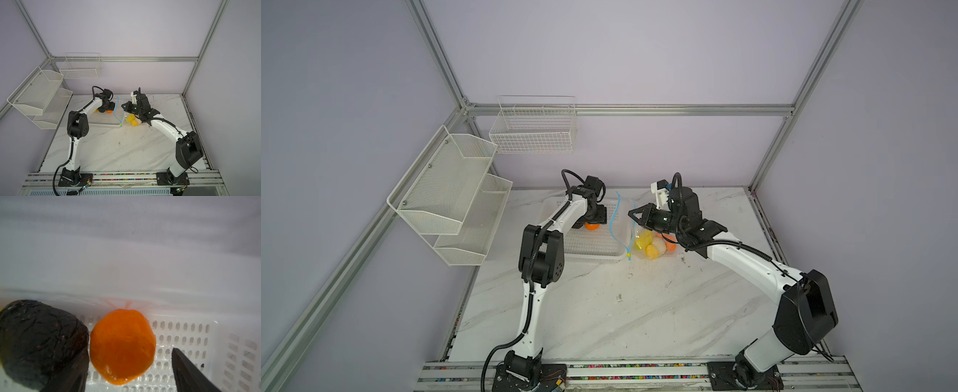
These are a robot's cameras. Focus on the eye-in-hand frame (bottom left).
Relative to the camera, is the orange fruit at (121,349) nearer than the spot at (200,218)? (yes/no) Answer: Yes.
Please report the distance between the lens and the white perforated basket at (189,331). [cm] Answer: I'd say 13.6 cm.
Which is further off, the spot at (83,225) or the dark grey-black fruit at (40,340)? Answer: The farther one is the spot at (83,225).
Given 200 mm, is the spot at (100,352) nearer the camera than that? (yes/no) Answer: Yes.
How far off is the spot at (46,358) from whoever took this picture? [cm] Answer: 7.5 cm from the camera.
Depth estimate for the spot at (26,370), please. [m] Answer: Depth: 0.076 m.
